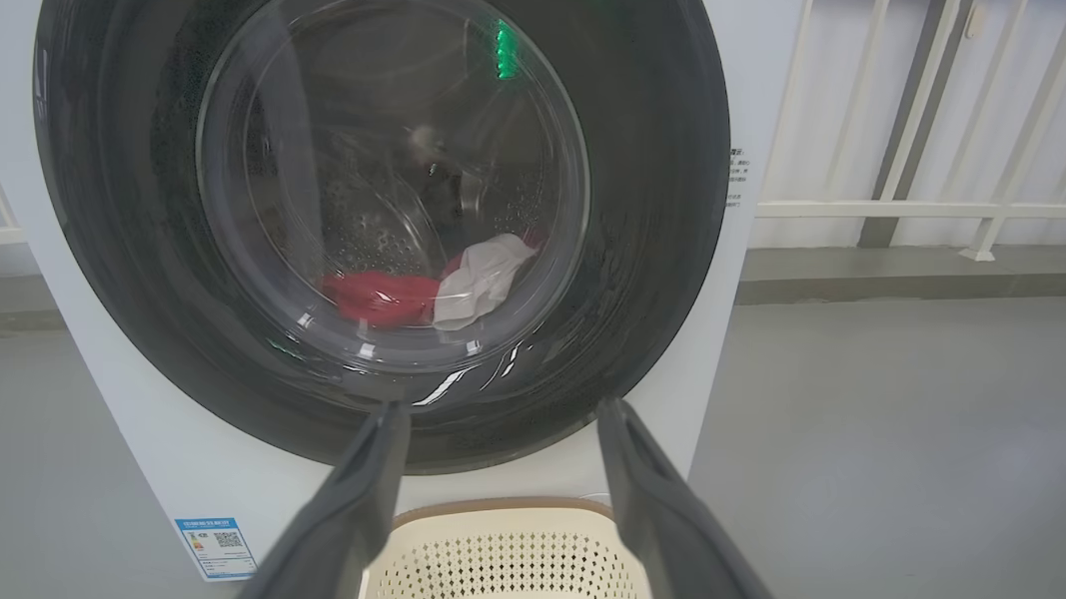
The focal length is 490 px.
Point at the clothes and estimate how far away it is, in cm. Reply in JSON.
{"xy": [423, 291], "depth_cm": 51.0}
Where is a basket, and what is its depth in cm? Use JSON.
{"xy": [503, 575], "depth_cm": 58.5}
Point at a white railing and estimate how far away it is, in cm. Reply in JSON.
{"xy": [911, 205], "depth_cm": 125.0}
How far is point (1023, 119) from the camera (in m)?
1.10
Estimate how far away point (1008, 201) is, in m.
1.18
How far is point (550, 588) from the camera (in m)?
0.59
